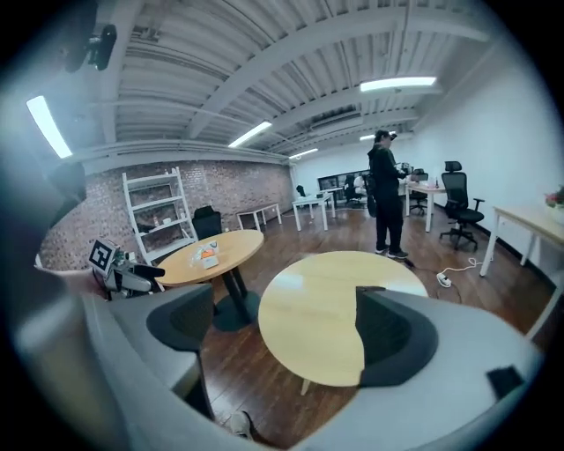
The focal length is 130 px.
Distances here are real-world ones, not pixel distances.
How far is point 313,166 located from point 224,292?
5910 millimetres

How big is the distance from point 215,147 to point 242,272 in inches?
119.96

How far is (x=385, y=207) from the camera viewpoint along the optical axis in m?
1.298

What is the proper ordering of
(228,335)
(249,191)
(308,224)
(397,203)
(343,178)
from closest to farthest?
(228,335) < (397,203) < (308,224) < (249,191) < (343,178)

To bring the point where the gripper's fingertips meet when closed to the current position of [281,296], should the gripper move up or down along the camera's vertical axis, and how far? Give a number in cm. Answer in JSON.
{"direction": "down", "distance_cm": 22.1}

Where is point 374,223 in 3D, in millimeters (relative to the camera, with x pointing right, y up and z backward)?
(2104, -16, -2712)

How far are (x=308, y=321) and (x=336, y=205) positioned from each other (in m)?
5.484

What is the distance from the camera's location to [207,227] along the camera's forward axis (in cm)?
206.1

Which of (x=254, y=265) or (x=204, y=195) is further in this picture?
(x=204, y=195)

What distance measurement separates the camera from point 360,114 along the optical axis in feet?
8.260

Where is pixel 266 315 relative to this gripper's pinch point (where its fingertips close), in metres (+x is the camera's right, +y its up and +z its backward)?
(-0.046, -0.250, -0.271)

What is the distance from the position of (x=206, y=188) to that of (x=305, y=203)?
8.329ft

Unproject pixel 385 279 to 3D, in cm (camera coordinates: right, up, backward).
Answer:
(37.3, -20.8, -38.9)

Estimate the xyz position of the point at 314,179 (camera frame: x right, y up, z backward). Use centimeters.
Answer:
(146.8, 204.2, -597.9)

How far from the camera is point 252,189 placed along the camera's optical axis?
4.534 m

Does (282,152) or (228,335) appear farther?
(282,152)

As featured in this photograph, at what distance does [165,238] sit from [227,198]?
77.62 inches

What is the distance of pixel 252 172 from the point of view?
14.957 ft

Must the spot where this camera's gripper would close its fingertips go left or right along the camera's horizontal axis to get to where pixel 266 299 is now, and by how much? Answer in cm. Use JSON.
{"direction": "left", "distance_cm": 5.4}

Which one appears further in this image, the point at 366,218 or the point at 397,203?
the point at 366,218

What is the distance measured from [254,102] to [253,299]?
3321mm

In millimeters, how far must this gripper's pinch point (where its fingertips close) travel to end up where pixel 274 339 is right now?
321

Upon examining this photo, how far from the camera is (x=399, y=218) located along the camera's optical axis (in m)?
1.246

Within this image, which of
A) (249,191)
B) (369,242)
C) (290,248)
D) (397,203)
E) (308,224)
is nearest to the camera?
(397,203)

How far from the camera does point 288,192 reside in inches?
260.62

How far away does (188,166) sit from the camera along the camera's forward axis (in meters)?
2.675

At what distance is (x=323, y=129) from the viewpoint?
3151 millimetres
